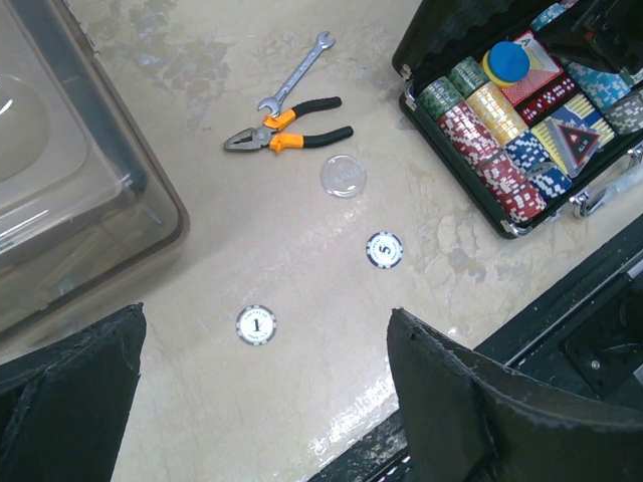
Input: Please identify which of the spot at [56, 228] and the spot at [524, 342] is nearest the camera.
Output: The spot at [56, 228].
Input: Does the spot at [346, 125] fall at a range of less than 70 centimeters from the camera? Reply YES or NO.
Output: YES.
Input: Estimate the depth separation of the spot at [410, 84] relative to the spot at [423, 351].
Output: 37.3 centimeters.
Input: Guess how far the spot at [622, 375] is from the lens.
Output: 49.1 centimeters.
